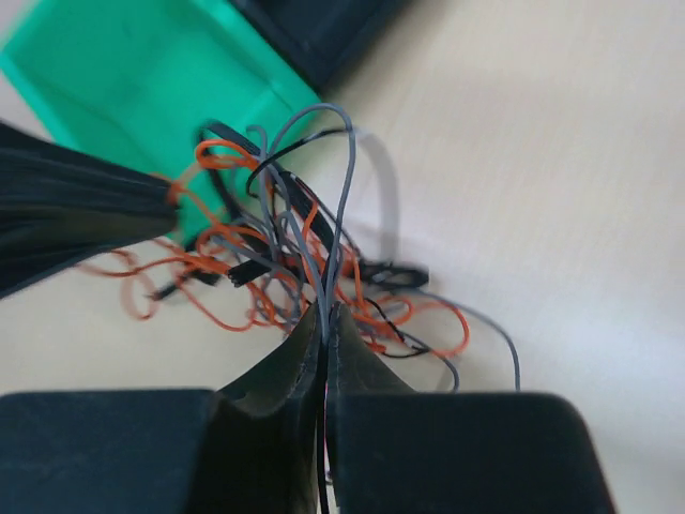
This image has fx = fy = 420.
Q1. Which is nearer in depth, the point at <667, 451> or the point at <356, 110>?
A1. Looking at the point at <667, 451> and the point at <356, 110>, the camera sits closer to the point at <667, 451>.

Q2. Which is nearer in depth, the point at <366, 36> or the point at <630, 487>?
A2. Looking at the point at <366, 36> and the point at <630, 487>, the camera sits closer to the point at <630, 487>.

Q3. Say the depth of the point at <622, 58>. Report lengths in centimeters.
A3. The distance between the lens and the point at <622, 58> is 20.4 centimeters.

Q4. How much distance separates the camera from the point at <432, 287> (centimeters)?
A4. The range from the camera to the point at <432, 287> is 21.9 centimeters.

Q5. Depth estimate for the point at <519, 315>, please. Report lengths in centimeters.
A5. The point at <519, 315> lies at roughly 20.4 centimeters from the camera.

